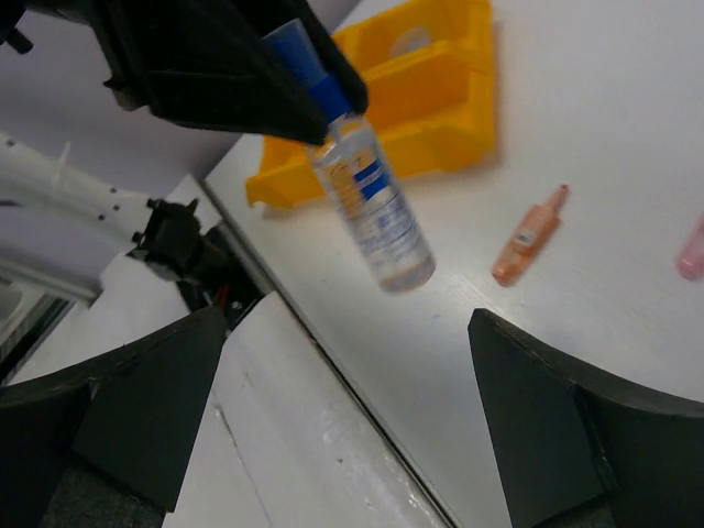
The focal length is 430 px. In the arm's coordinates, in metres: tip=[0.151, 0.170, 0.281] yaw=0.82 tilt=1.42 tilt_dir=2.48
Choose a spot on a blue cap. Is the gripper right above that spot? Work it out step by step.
Blue cap: pixel (289, 41)
Going straight down, the gripper lands at: (528, 426)
Gap right in the image ~ -0.001 m
Gap up in the image ~ 0.101 m
Image right, in the arm's axes = (cos(yaw), sin(yaw)) = (cos(0.82), sin(0.82)) = (0.682, 0.731)
Image up, in the arm's axes = (-sin(yaw), cos(yaw)) = (-0.731, 0.682)
Move = gap right * image right + gap up * image up = -0.001 * (0.682, 0.731) + 0.101 * (-0.731, 0.682) = (-0.075, 0.068) m
New position = tip + move = (0.151, 0.170) + (-0.075, 0.068) = (0.076, 0.238) m
Distance to move = sqrt((-0.075)**2 + 0.068**2) = 0.101 m
Lined up (within 0.02 m)? 0.101 >= 0.02, so no
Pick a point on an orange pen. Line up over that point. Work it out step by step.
Orange pen: pixel (541, 220)
Going straight down, the gripper lands at: (528, 426)
Gap right in the image ~ 0.046 m
Gap up in the image ~ 0.177 m
Image right, in the arm's axes = (cos(yaw), sin(yaw)) = (cos(0.82), sin(0.82)) = (0.682, 0.731)
Image up, in the arm's axes = (-sin(yaw), cos(yaw)) = (-0.731, 0.682)
Move = gap right * image right + gap up * image up = 0.046 * (0.682, 0.731) + 0.177 * (-0.731, 0.682) = (-0.098, 0.154) m
New position = tip + move = (0.151, 0.170) + (-0.098, 0.154) = (0.053, 0.324) m
Distance to move = sqrt((-0.098)**2 + 0.154**2) = 0.183 m
Already lined up (within 0.02 m)? 0.183 >= 0.02, so no
